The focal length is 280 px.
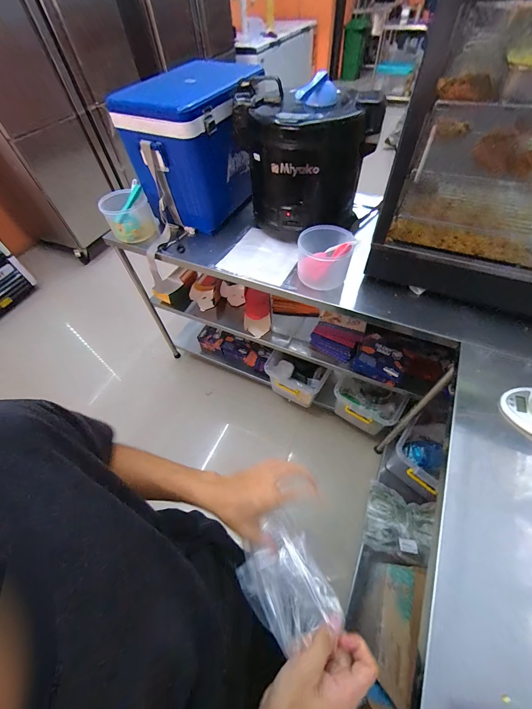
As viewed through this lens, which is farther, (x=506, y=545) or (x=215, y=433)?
(x=215, y=433)

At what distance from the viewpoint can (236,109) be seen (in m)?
0.82

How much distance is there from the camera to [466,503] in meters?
1.30

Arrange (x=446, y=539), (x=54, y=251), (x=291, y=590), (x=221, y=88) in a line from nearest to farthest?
(x=291, y=590), (x=221, y=88), (x=446, y=539), (x=54, y=251)

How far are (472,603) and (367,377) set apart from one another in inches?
37.36

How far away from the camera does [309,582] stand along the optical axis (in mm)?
347

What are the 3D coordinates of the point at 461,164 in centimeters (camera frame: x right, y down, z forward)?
(55.6, -54.1, 78.8)

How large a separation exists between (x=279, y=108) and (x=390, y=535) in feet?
4.78

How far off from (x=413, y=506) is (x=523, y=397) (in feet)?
2.16

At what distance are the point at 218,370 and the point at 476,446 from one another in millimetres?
1408

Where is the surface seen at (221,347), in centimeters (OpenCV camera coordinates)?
(-24.3, -4.0, 152.2)

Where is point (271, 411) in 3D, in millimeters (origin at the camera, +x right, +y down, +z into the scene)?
(32, 330, 1585)

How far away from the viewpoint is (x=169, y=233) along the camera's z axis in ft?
3.51

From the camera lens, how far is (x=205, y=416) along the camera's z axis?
5.528 ft

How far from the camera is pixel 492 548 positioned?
1.14 m

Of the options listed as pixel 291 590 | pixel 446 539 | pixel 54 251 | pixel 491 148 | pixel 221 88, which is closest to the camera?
pixel 291 590

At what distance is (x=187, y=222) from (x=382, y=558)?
1.48m

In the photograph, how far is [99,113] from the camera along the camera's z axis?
76.00 inches

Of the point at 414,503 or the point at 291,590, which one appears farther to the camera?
the point at 414,503

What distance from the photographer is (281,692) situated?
0.903ft

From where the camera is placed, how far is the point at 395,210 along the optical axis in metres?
0.70

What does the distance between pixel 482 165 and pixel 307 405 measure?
104.1cm

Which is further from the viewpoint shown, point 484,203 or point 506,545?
point 506,545
